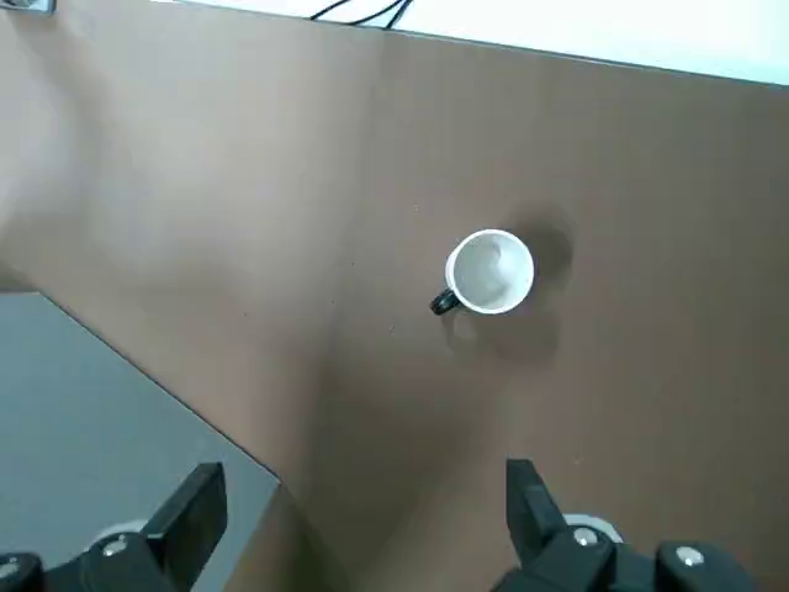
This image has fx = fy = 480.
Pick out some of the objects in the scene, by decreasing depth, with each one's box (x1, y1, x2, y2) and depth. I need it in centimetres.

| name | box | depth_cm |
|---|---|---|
| white mug | [430, 229, 535, 314] | 62.0 |
| gray flat panel | [0, 294, 277, 591] | 43.0 |

